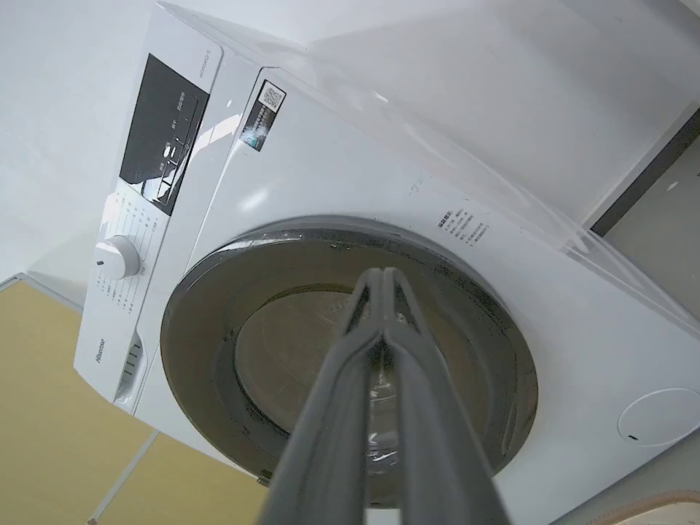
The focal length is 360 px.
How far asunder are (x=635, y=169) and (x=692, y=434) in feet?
1.897

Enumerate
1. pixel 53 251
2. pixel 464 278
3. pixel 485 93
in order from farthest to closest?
1. pixel 53 251
2. pixel 485 93
3. pixel 464 278

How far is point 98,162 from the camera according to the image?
1.031 m

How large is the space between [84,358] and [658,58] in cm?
103.4

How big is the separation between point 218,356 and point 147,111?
31.1 cm

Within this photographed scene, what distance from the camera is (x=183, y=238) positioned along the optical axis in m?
0.455

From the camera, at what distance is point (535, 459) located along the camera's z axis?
524 mm

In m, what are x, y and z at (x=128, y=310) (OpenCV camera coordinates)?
(-0.315, 0.069, 0.533)

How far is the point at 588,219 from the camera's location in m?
0.842

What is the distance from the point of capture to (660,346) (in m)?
0.402

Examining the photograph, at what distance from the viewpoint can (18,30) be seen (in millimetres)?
905

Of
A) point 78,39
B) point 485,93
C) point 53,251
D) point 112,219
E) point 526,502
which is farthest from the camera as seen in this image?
point 53,251

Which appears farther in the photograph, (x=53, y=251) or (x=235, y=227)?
(x=53, y=251)

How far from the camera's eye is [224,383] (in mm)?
532

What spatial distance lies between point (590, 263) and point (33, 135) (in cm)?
135.8

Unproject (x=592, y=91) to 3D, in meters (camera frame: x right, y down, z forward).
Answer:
(0.518, -0.368, 0.721)

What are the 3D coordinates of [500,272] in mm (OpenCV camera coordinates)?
(167, 10, 390)

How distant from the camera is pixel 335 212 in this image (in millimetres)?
394

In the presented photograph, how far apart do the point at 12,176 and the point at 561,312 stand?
1.451 metres

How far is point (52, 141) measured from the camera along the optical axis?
3.352 ft

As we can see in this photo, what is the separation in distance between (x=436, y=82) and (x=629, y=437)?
741 mm

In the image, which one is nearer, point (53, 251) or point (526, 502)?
point (526, 502)

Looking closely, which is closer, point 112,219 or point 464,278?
point 464,278
